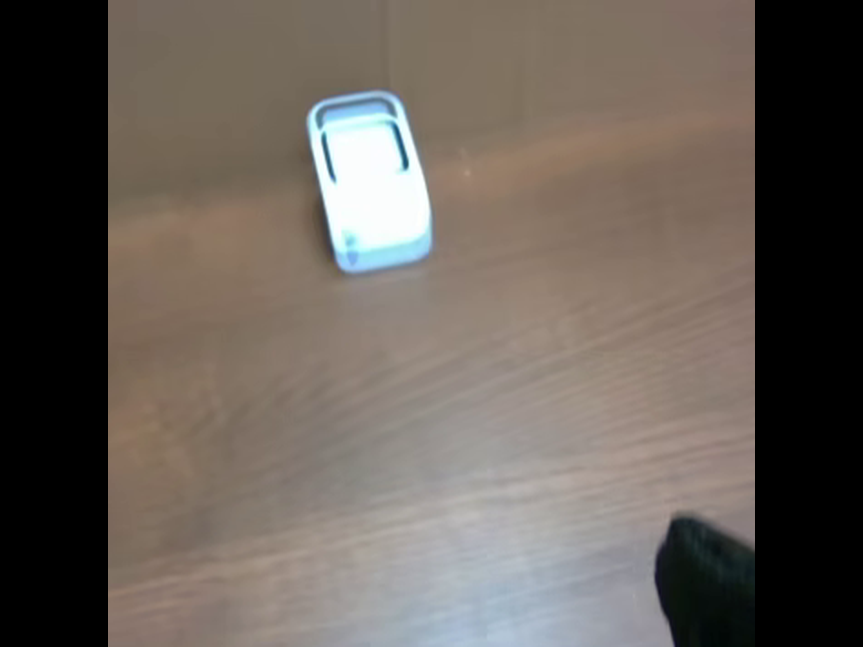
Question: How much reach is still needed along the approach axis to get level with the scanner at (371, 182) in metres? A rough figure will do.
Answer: The scanner at (371, 182): 0.44 m.

